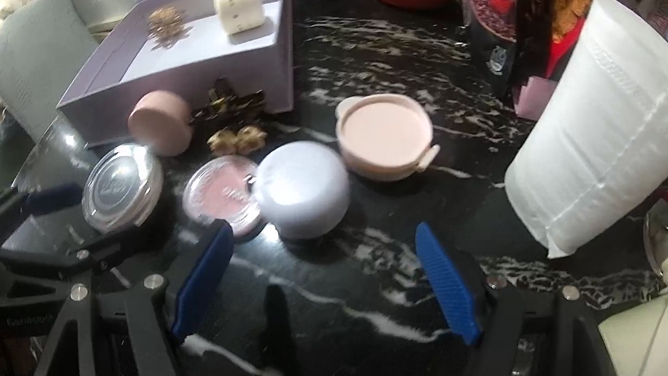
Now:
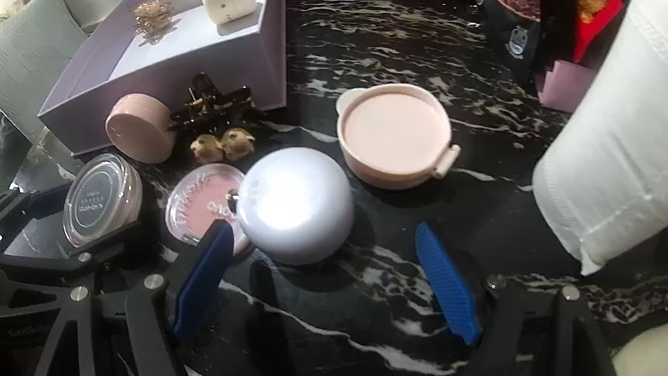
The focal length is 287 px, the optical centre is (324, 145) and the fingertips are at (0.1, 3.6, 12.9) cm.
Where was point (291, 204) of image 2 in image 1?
[299, 185]
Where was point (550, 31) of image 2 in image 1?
[527, 50]
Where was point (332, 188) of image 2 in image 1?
[332, 178]
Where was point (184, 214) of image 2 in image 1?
[201, 198]
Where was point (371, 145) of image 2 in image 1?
[365, 143]
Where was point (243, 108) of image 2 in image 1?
[257, 109]
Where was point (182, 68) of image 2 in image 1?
[199, 72]
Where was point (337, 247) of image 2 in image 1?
[334, 226]
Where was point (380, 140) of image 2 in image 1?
[373, 139]
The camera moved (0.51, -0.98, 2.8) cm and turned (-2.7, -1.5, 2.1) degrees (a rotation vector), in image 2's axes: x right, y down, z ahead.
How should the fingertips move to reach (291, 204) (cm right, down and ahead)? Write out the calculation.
Same point in image 1: (299, 185)
Lens distortion: small
With the camera's turn undone = (299, 185) rotated by (2.7, 1.5, -2.1) degrees = (308, 172)
Shift in y = 172 − 204 = -32 px
Pixels from centre = 172 − 145 = 27 px
Depth = (focal length × move down − pixels from centre × move ahead) ÷ shift = (287 × (-0.98) − 27 × 2.8) ÷ (-32) = (-281.26 − 75.6) ÷ (-32) = -356.86 ÷ (-32) = 11.2 cm
Right of the camera = (x − centre x) × depth ÷ focal length = (291 − 324) × 11.2 ÷ 287 = -1.3 cm
Down from the camera = (y − centre y) × depth ÷ focal length = (204 − 145) × 11.2 ÷ 287 = 2.3 cm
Offset = (right, down, depth) − fingertips = (-1.3, 2.3, 11.2) − (0.1, 3.6, 12.9) = (-1.4, -1.3, -1.7) cm
Between the fingers? maybe
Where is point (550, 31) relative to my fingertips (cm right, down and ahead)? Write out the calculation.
Same point in image 1: (527, 50)
Lens distortion: too large to triangulate
Depth ≈ 13.6 cm
Right of the camera ≈ 15.1 cm
Down from the camera ≈ -7.6 cm
Offset = (right, down, depth) − fingertips = (15.1, -7.6, 13.6) − (0.1, 3.6, 12.9) = (15.0, -11.2, 0.7) cm
Between the fingers? no
